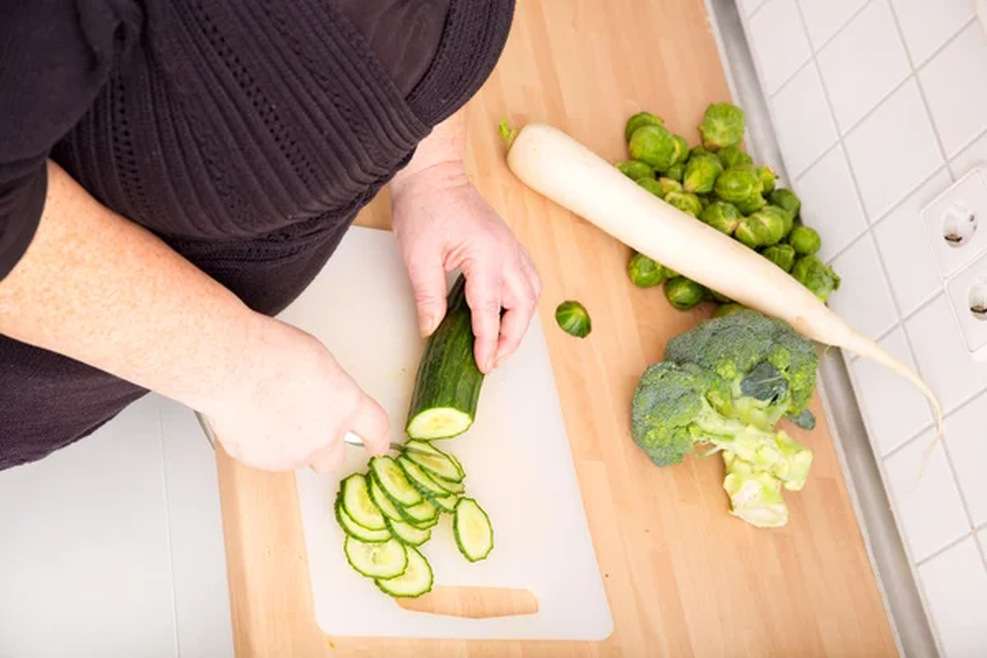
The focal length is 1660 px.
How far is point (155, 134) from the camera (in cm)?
84.8
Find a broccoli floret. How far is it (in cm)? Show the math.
Location: (699, 421)
Endpoints: (635, 392), (808, 469)
Size in the image = sqrt((808 - 635)**2 + (469 - 392)**2) = 189 px
Real size ~ 14.9 cm
Depth = focal length * real size / size in the image = 1660 * 14.9 / 189 = 130.9 cm
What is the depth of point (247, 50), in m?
0.842
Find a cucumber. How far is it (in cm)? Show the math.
Location: (446, 375)
Endpoints: (435, 438), (464, 277)
Size in the image = sqrt((464 - 435)**2 + (438 - 277)**2) = 164 px
Real size ~ 11.8 cm
Depth = focal length * real size / size in the image = 1660 * 11.8 / 164 = 119.4 cm
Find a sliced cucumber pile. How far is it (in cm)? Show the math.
Location: (408, 517)
Endpoints: (347, 560), (464, 477)
Size in the image = sqrt((464 - 347)**2 + (560 - 477)**2) = 143 px
Real size ~ 9.9 cm
Depth = focal length * real size / size in the image = 1660 * 9.9 / 143 = 114.9 cm
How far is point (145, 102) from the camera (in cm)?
84.1
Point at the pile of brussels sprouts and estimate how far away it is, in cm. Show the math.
Location: (719, 203)
Endpoints: (630, 117), (824, 301)
Size in the image = sqrt((824 - 630)**2 + (301 - 117)**2) = 267 px
Real size ~ 23.3 cm
Depth = focal length * real size / size in the image = 1660 * 23.3 / 267 = 144.9 cm
